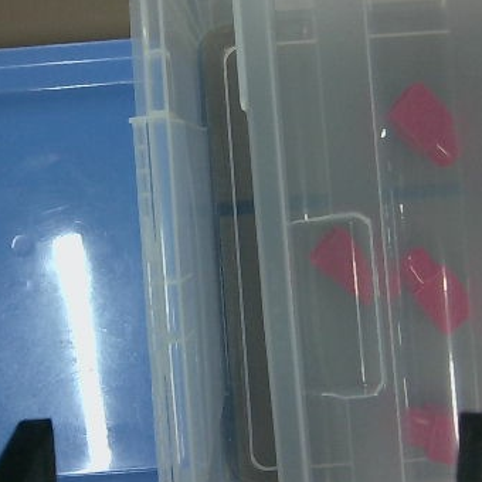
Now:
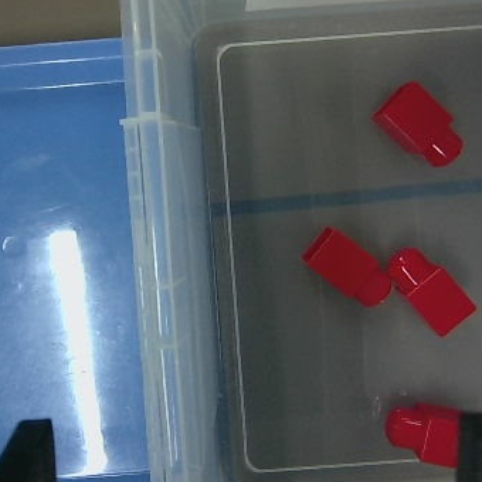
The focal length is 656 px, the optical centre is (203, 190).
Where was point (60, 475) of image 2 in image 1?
[64, 473]
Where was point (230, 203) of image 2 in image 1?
[236, 202]
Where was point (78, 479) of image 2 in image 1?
[84, 476]
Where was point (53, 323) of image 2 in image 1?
[61, 322]
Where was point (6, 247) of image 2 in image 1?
[15, 245]
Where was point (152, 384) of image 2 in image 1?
[160, 379]
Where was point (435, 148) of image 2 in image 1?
[440, 148]
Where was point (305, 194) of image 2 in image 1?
[311, 194]
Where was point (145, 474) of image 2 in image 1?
[150, 470]
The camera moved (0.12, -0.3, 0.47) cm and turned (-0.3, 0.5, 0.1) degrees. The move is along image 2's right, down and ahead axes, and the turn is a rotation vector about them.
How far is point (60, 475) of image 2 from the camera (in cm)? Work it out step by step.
Match in image 1: (64, 473)
Lens distortion: small
With the camera's turn undone = (64, 473) rotated by (0.3, -0.5, -0.1) degrees = (59, 470)
Disparity in y = 470 - 475 = -5 px, too small to triangulate
Estimated depth ≈ 48.1 cm
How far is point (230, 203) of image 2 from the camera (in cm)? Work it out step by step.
Match in image 1: (236, 202)
Lens distortion: small
With the camera's turn undone = (236, 202) rotated by (0.3, -0.5, -0.1) degrees = (230, 199)
Disparity in y = 199 - 203 = -4 px, too small to triangulate
Estimated depth ≈ 46.8 cm
